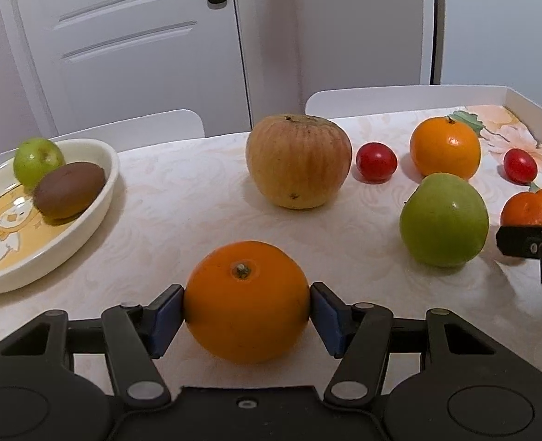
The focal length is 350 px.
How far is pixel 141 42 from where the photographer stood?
0.988 metres

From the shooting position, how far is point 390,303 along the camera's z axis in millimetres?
180

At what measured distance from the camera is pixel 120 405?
56mm

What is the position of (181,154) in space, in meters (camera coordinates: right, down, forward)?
(-0.085, -0.063, 0.320)

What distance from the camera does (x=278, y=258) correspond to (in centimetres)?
13.9

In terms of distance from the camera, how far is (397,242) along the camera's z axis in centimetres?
21.5

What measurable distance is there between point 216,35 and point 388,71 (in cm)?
74.2

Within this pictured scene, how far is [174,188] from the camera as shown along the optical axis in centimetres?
28.0

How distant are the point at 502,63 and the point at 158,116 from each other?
1.594ft

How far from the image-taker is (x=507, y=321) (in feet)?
0.519

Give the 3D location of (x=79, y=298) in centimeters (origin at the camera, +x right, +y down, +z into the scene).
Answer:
(-12.2, 5.1, 19.4)

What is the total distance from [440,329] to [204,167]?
0.824ft

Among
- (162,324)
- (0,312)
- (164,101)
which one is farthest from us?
(164,101)

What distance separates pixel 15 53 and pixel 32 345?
131.9 centimetres

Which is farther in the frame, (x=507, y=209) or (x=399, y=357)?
(x=507, y=209)

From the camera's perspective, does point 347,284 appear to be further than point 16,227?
No

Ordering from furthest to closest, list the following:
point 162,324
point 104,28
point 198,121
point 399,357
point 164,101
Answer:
point 164,101 → point 104,28 → point 198,121 → point 399,357 → point 162,324

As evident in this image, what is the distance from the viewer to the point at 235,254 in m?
0.139

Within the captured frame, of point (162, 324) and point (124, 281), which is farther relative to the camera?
point (124, 281)

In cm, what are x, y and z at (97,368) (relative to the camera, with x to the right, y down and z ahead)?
(-9.1, 8.0, 15.6)

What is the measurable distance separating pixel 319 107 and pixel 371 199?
131 millimetres

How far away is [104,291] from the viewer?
0.199 m

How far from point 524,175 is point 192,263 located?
28.4 centimetres
